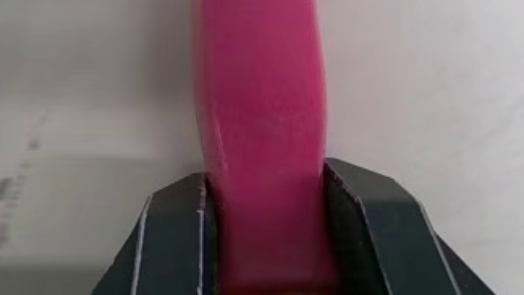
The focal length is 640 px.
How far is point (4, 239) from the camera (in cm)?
10.2
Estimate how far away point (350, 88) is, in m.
0.115
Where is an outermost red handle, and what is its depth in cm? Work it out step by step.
Position in the image: (259, 86)
Endpoints: (195, 70), (321, 61)
Apparent size = sqrt((321 - 195)^2 + (70 - 61)^2) = 126 px
Real size ≈ 1.9 cm
Depth = focal length * real size / apparent size = 640 * 1.9 / 126 = 9.7 cm
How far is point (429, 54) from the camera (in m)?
0.120
